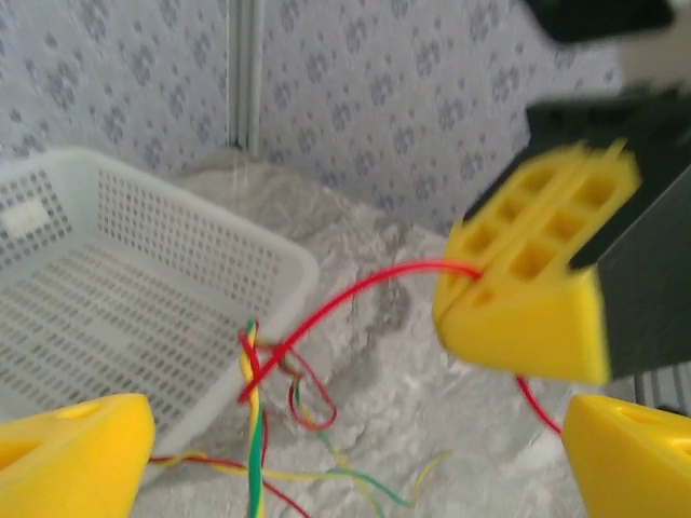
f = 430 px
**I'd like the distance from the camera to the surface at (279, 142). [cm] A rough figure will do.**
80 cm or so.

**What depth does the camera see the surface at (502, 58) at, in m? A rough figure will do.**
Around 0.57 m.

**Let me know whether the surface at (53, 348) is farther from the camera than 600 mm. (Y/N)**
N.

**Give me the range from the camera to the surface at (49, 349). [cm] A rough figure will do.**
Approximately 40 cm.

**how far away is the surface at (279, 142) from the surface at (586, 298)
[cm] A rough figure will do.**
Around 76 cm.

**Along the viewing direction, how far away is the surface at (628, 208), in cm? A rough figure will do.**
9 cm or so.

